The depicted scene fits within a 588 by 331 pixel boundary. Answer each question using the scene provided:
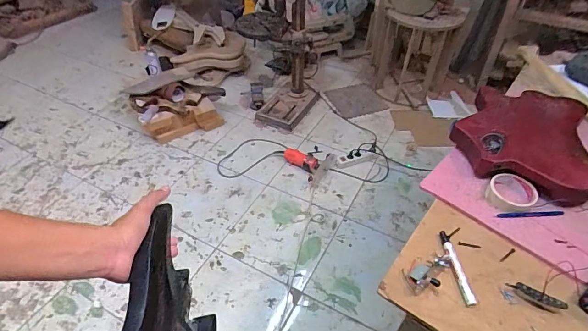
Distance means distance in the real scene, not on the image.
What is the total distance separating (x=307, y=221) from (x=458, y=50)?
173.9 centimetres

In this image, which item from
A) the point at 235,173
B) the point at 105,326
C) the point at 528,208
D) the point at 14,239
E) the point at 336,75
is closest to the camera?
the point at 14,239

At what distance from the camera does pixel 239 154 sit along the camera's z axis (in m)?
1.867

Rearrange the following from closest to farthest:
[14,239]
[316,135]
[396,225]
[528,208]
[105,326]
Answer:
[14,239], [528,208], [105,326], [396,225], [316,135]

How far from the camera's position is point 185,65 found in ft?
7.341

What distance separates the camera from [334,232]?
153.6 cm

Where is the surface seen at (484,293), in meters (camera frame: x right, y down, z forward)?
(0.321, 0.215, 0.615)

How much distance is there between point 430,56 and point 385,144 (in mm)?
670

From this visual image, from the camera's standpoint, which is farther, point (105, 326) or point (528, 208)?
point (105, 326)

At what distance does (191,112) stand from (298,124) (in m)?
0.571

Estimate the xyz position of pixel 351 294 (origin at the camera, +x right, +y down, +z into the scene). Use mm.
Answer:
(210, 474, 1344)

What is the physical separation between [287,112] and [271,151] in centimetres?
28.5

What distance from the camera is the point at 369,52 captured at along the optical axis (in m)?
2.365

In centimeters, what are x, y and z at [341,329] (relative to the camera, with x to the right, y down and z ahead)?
(16.5, 56.4, 125.6)

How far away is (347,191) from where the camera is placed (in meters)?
1.683

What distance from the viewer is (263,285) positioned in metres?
1.381

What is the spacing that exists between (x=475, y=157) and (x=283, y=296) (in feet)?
2.829

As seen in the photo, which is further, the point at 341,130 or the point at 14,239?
the point at 341,130

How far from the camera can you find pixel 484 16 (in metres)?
2.302

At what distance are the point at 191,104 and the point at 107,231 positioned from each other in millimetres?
1575

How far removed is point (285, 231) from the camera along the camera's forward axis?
5.049ft

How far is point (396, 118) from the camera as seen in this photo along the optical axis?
2.060 metres

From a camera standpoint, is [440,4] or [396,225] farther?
[440,4]
